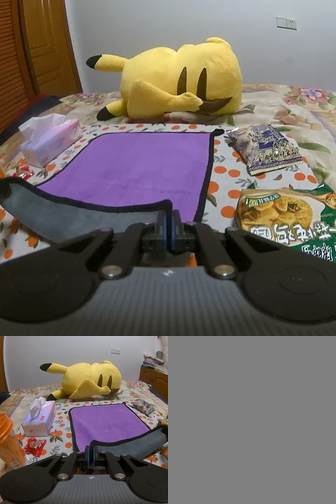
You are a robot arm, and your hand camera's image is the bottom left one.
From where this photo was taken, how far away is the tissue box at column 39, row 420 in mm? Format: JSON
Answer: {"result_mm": 274}
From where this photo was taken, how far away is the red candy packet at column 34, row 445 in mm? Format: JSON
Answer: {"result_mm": 244}
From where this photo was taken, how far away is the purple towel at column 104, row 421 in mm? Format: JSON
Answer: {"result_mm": 356}
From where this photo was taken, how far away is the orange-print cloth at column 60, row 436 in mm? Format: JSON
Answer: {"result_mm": 294}
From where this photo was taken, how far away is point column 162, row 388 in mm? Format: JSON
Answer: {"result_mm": 1108}
